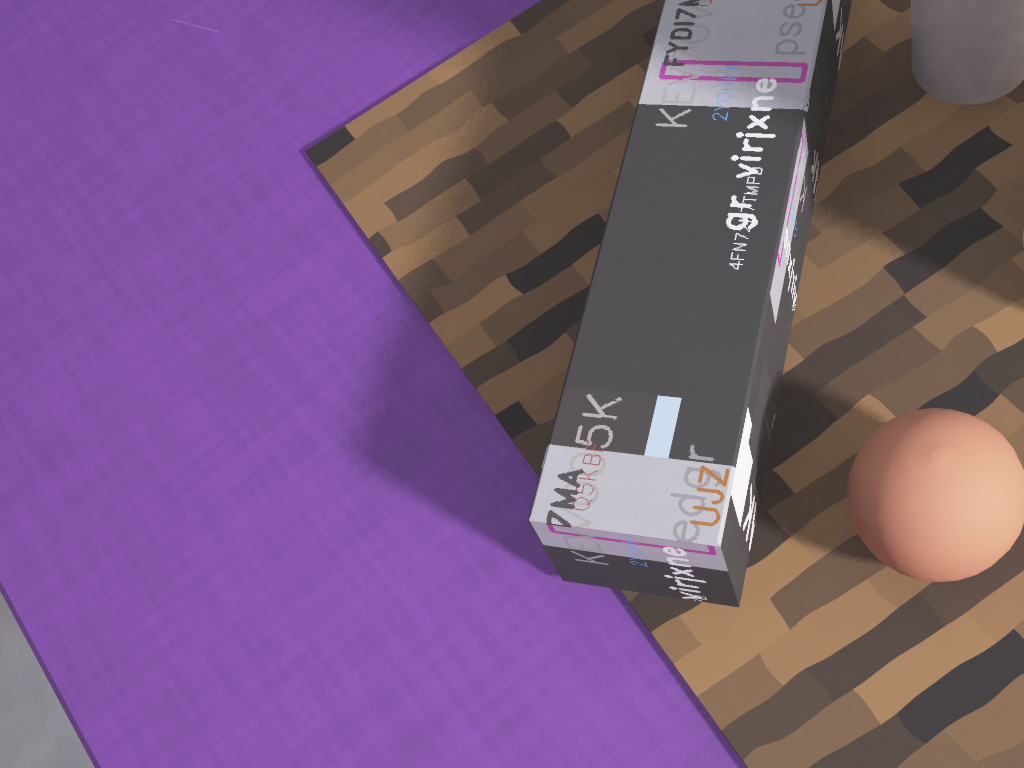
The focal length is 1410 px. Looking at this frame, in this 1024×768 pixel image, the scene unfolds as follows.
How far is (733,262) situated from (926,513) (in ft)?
0.259

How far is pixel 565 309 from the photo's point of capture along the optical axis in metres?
0.400

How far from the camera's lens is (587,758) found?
1.107ft

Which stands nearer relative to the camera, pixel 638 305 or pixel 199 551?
pixel 638 305

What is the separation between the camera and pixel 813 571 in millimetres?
344

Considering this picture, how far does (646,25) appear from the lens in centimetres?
44.6

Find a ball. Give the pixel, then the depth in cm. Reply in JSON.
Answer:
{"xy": [937, 494], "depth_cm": 30.6}

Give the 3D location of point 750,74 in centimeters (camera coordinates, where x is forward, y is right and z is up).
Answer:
(37.4, 6.3, 8.2)

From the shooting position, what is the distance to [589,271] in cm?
40.4

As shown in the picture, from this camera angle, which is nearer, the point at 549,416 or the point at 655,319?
the point at 655,319

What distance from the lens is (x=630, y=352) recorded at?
1.119 feet

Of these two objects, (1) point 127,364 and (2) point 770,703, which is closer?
(2) point 770,703

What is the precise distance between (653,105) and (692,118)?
0.012 metres

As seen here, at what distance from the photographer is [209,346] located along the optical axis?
16.87 inches

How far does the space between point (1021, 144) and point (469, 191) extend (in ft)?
0.522

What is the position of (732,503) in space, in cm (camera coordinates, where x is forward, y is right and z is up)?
(32.0, 5.0, -2.7)

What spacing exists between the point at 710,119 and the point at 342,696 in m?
0.178

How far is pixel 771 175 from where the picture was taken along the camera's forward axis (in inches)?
14.04
